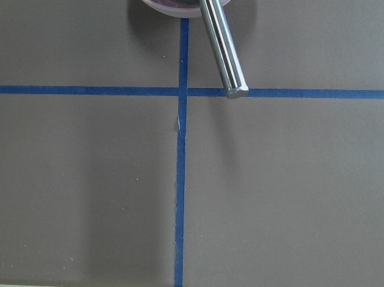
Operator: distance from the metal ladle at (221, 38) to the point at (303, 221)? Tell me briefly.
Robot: roughly 23 centimeters
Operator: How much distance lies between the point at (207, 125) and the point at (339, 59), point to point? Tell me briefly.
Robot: About 17 centimeters.
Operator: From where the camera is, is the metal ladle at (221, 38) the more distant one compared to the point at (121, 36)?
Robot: No
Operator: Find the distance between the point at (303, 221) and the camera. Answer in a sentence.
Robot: That's 36 centimeters.
